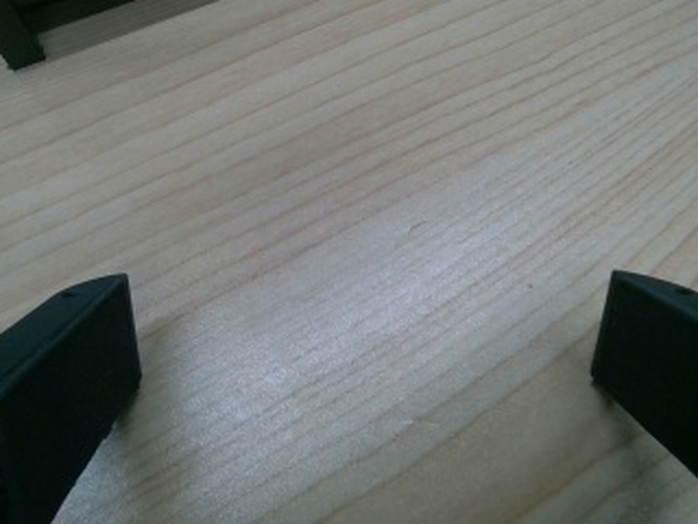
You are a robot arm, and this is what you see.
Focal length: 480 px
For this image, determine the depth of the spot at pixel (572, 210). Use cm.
14.3

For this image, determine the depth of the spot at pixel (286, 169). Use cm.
14.4

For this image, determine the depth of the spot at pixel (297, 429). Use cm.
11.0

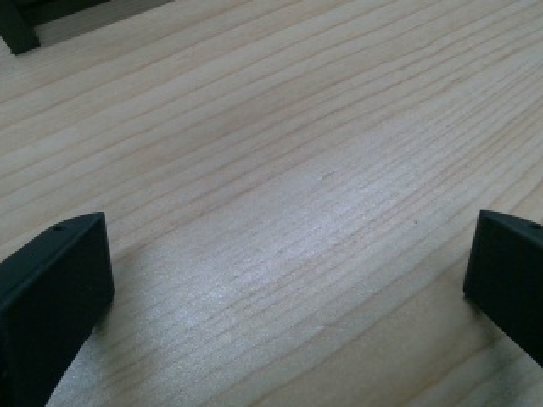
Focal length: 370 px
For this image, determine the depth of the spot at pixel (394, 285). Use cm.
11.9

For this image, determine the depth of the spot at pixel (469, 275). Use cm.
10.9

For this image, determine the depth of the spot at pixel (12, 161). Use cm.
13.3

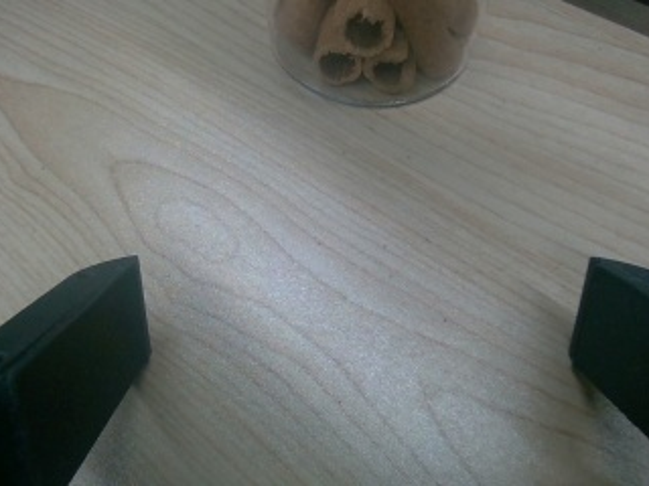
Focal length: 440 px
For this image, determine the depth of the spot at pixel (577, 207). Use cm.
12.6

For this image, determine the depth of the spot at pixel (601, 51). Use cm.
15.9

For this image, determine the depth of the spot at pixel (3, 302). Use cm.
11.5

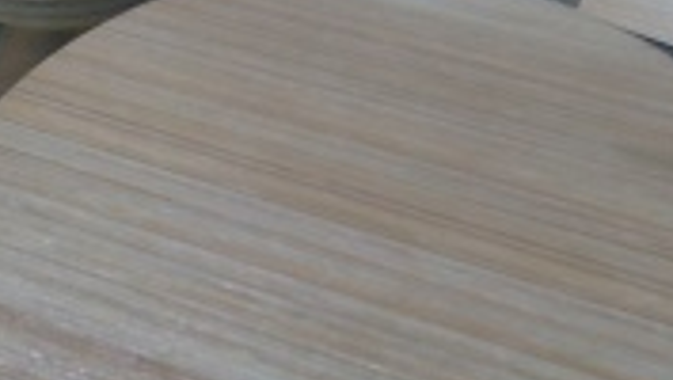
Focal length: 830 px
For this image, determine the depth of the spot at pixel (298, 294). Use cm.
6.9

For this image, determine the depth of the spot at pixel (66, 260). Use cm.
6.8

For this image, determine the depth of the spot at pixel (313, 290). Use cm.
6.9

